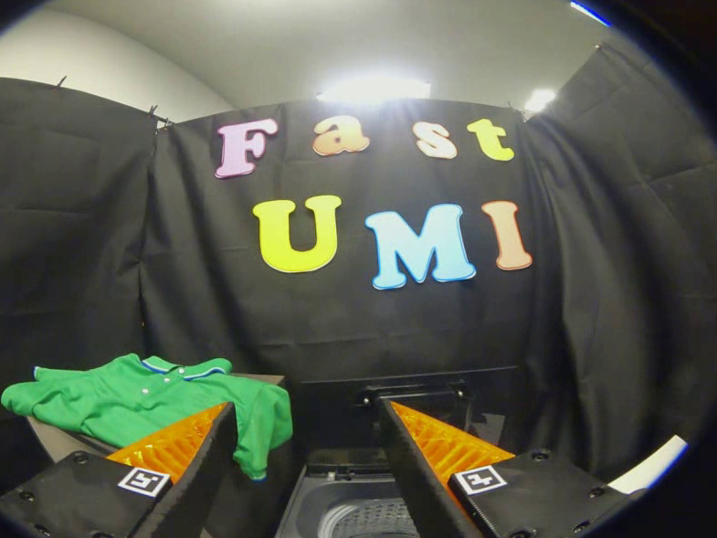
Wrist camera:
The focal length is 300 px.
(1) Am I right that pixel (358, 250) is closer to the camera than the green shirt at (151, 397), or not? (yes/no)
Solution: No.
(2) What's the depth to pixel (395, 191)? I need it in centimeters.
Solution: 111 cm.
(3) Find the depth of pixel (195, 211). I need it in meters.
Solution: Roughly 1.04 m from the viewpoint.
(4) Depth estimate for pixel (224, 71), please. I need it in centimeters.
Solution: Approximately 194 cm.
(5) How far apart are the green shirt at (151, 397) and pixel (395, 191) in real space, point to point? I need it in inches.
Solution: It comes to 42 in.
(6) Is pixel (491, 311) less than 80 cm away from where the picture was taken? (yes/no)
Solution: No.
